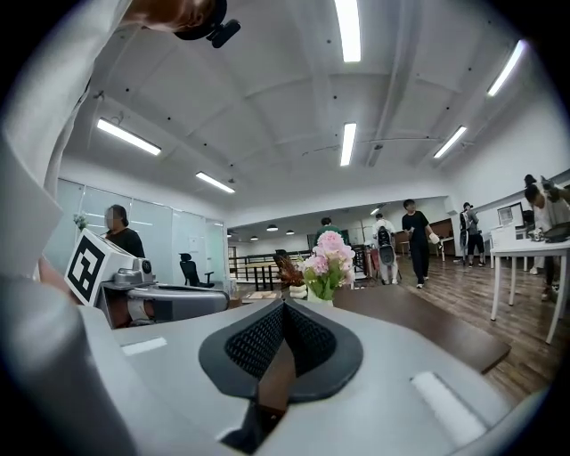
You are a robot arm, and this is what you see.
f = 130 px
| flowers visible | true |
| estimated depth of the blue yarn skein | not in frame |
